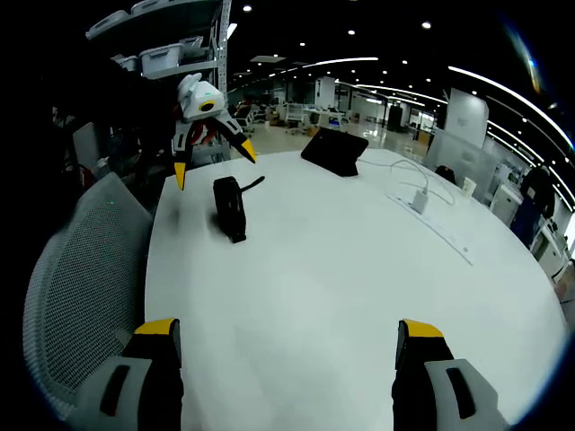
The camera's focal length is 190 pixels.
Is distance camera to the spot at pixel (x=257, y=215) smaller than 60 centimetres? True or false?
true
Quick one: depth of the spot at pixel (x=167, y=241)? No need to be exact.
roughly 30 centimetres
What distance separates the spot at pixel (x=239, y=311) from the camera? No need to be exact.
roughly 21 centimetres
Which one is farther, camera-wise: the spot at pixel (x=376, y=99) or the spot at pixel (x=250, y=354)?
the spot at pixel (x=376, y=99)
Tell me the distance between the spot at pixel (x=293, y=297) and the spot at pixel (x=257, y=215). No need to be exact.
roughly 19 centimetres
